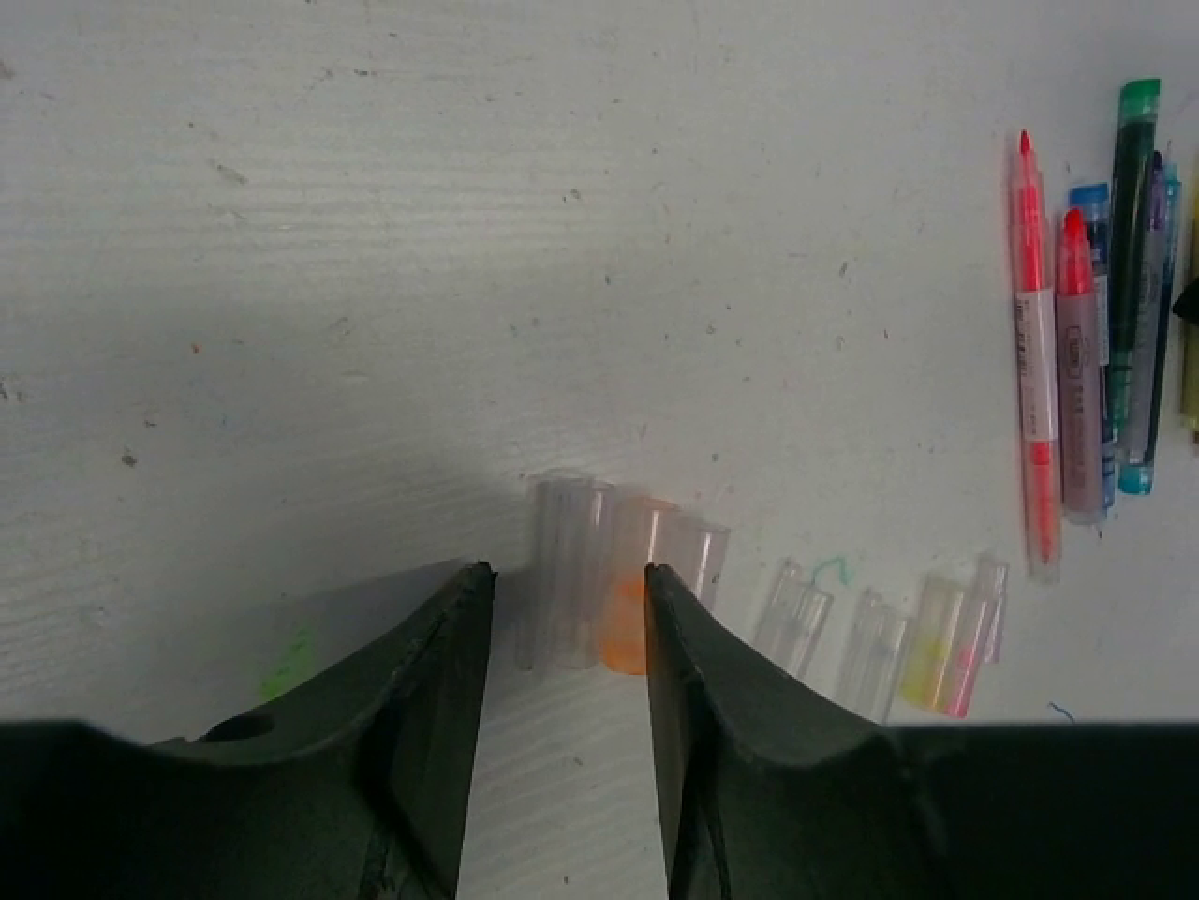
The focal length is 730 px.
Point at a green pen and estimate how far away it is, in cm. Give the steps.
Pixel: (1138, 98)
Opposite edges: (1111, 416), (1141, 82)
Apparent size = √((1141 - 1111)² + (416 - 82)²) = 335 px
True size ≈ 10.7 cm
Distance from the camera = focal length × true size / apparent size = 730 × 10.7 / 335 = 23.3 cm
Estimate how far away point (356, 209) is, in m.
0.129
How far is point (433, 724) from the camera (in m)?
0.093
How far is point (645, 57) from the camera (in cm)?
15.1
